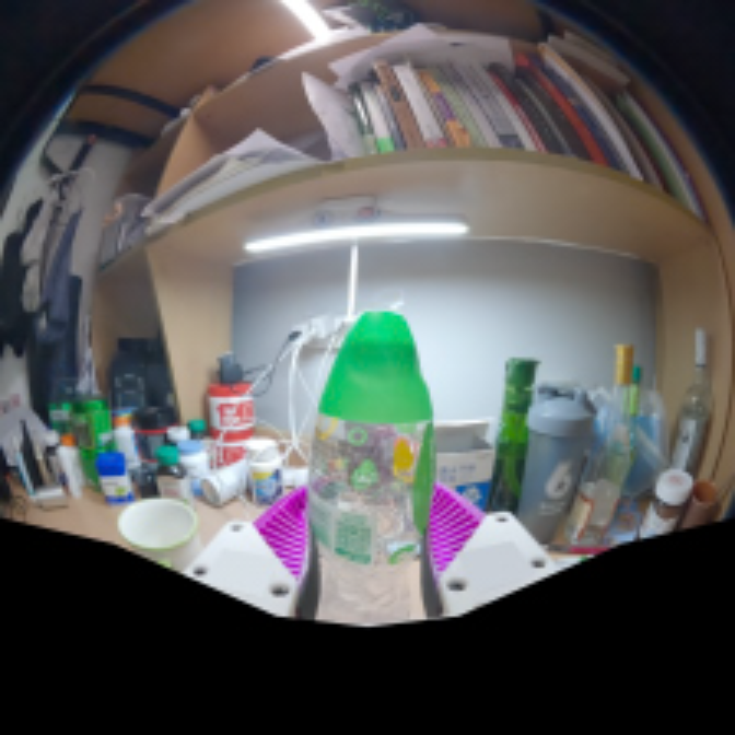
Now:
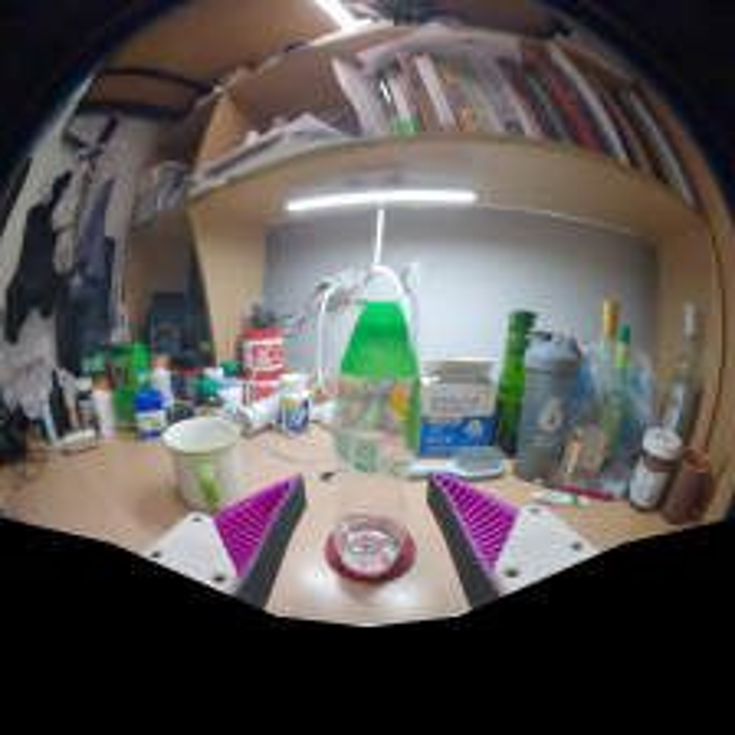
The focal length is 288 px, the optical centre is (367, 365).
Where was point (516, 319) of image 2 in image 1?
[515, 370]
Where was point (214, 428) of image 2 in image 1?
[172, 514]
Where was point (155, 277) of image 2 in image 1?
[122, 320]
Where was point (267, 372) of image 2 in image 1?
[236, 432]
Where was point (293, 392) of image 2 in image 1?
[262, 461]
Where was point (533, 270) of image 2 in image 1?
[525, 307]
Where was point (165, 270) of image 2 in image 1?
[133, 313]
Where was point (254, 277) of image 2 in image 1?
[219, 325]
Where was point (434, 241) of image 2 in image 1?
[416, 280]
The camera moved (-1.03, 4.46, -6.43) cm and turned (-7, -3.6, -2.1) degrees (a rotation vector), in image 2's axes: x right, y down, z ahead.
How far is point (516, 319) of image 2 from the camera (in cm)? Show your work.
Same point in image 1: (515, 370)
Lens distortion: too large to triangulate
Depth ≈ 41.7 cm
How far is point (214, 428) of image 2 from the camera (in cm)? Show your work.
Same point in image 1: (172, 514)
Lens distortion: too large to triangulate
Depth ≈ 32.8 cm
